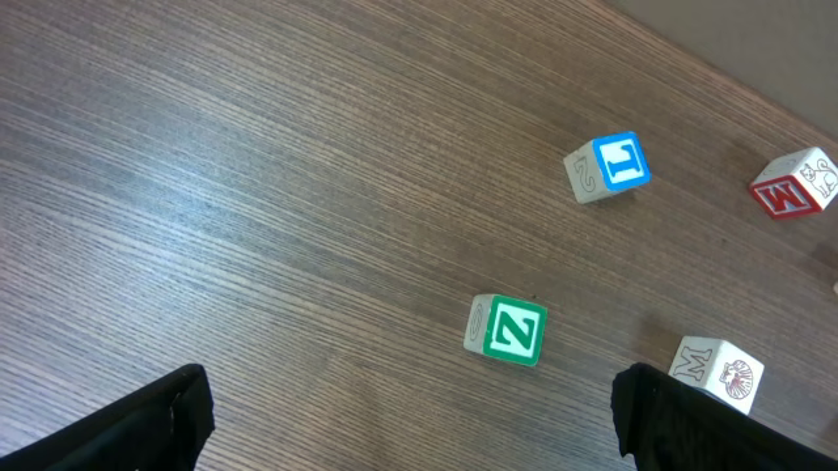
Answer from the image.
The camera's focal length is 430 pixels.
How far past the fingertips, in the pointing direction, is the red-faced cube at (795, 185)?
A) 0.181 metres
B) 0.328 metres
A
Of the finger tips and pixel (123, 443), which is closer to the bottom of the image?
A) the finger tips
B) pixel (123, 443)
B
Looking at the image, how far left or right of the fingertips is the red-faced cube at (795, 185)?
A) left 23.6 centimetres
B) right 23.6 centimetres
B
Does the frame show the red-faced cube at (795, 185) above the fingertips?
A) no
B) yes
B
